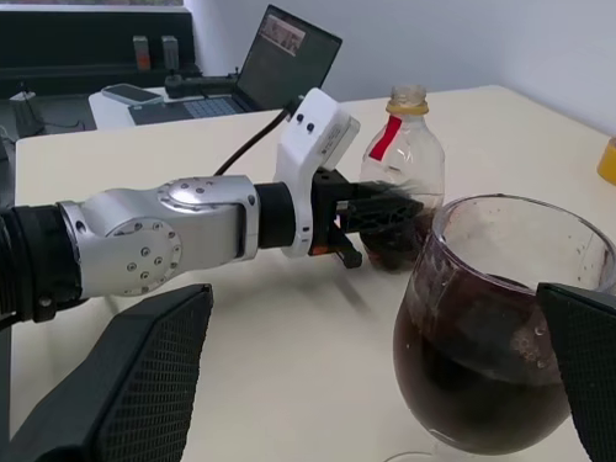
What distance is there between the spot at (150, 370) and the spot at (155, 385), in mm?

About 3 millimeters apart.

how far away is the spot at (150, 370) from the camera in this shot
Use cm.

Estimated at 7.1 centimeters.

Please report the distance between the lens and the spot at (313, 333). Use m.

The camera is 0.338 meters from the spot at (313, 333).

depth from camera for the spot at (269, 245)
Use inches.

The depth is 13.7 inches.

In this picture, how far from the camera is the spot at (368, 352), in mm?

I'd estimate 328 millimeters.

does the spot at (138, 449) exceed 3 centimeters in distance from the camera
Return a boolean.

true

